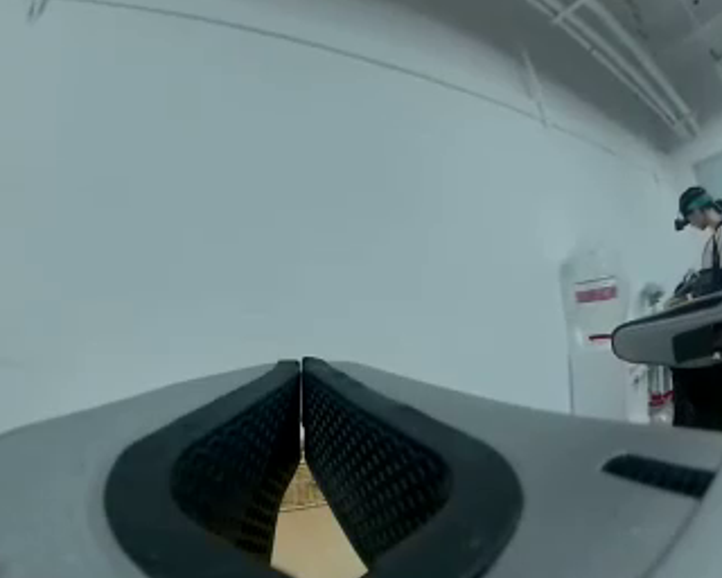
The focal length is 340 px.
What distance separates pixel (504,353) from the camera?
1.41 m.

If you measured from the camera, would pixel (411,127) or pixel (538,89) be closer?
Pixel (411,127).

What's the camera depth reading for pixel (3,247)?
0.56 m.

